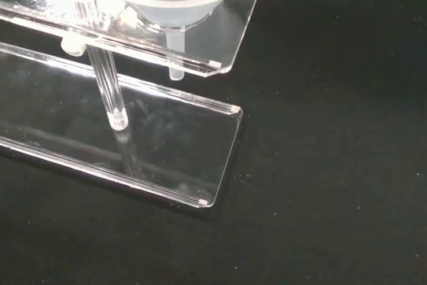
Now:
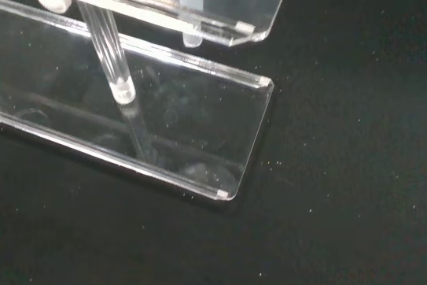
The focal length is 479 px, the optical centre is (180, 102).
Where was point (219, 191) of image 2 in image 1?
[200, 200]
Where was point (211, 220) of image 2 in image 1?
[194, 224]
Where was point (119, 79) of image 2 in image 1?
[115, 109]
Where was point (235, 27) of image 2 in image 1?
[208, 64]
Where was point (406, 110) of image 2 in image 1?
[351, 130]
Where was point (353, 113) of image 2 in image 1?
[308, 133]
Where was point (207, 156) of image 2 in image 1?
[189, 172]
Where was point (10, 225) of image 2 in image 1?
[23, 235]
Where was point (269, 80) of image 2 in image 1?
[239, 108]
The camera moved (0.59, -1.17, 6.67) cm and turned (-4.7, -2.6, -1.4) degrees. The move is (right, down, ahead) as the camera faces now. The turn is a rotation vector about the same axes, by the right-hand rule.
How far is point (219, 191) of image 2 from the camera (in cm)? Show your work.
Match in image 1: (200, 200)
Lens distortion: small
Corrected for the turn = (200, 200) rotated by (4.7, 2.6, 1.4) degrees = (220, 161)
Shift in y = 161 - 191 = -30 px
Pixels from centre = 161 - 102 = 59 px
Depth = (focal length × move down - pixels from centre × move ahead) / shift = (479 × (-1.17) - 59 × 6.67) / (-30) = (-560.43 - 393.53) / (-30) = -953.96 / (-30) = 31.8 cm
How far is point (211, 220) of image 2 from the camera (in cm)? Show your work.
Match in image 1: (194, 224)
Lens distortion: small
Corrected for the turn = (194, 224) rotated by (4.7, 2.6, 1.4) degrees = (213, 184)
Shift in y = 184 - 220 = -36 px
Pixels from centre = 184 - 102 = 82 px
Depth = (focal length × move down - pixels from centre × move ahead) / shift = (479 × (-1.17) - 82 × 6.67) / (-36) = (-560.43 - 546.94) / (-36) = -1107.37 / (-36) = 30.8 cm
